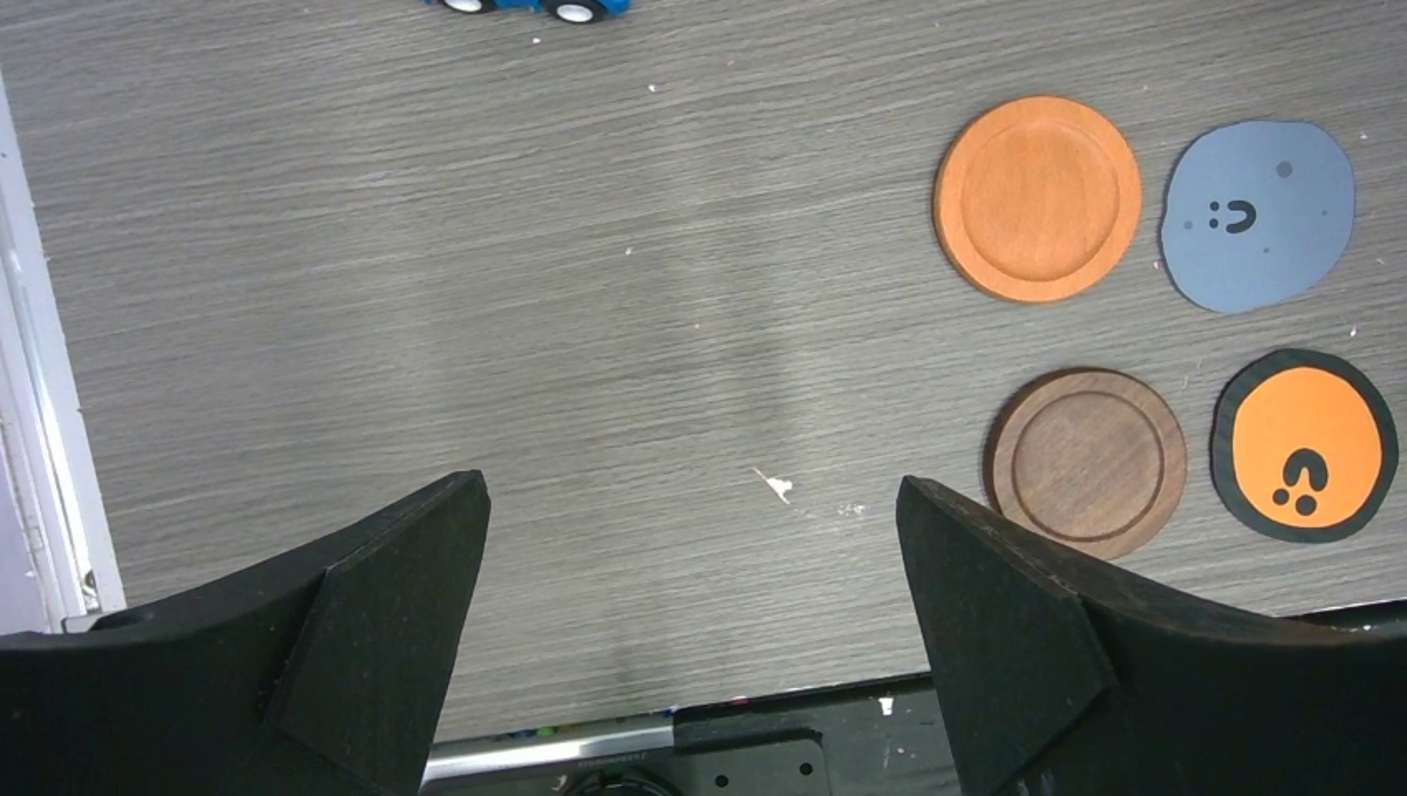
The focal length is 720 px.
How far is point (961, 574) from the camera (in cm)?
11.2
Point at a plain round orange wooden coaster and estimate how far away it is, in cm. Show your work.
Location: (1037, 194)
Opposite edges: (964, 274), (1112, 126)
Span in the image = √((1112 - 964)² + (274 - 126)²) = 209 px
Physical span ≈ 9.1 cm
Depth = focal length × physical span / span in the image = 720 × 9.1 / 209 = 31.3 cm
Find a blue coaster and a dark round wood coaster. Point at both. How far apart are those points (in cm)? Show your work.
Blue coaster: at (1258, 223), depth ≈ 31.7 cm
Dark round wood coaster: at (1087, 451), depth ≈ 32.2 cm
Offset in the image plane ≈ 12.7 cm
Depth offset = 32.2 - 31.7 = 0.5 cm
Total distance = √(offset in the image plane² + depth offset²) = √(12.7² + 0.5²) = 12.7 cm
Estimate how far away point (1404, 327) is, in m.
0.321
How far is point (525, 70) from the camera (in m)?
0.319
